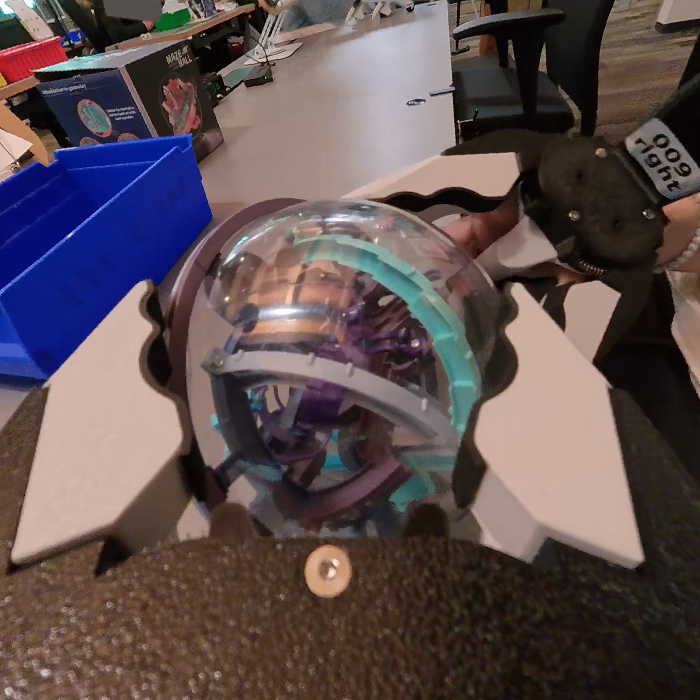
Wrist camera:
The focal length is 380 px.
(1) what depth is the grey table at column 320, row 96 at
(Unit: millimeters) Digits only.
Solution: 776
(2) Distance of the teal stepped track at column 441, row 320 from the lens in millimeters? Digits only.
Solution: 126
(3) How far is the grey curved rail at column 320, row 373 from me, looking through this camera in millimeters? Digits only.
Solution: 112
(4) does the point at column 663, row 599 sit closer to the lens than the point at column 455, row 445 does
(yes/no)
Solution: Yes
(5) What is the distance between the point at column 305, row 236 and the grey table at column 320, row 96, measured point to point in millimeters? Digits only.
Solution: 831
(6) Between the point at column 330, row 2 and the point at column 41, row 172, what's closest to the camera?
Solution: point at column 41, row 172
(7) Is the point at column 252, row 40 at a shallower depth than the point at column 305, row 236? (yes/no)
Solution: No
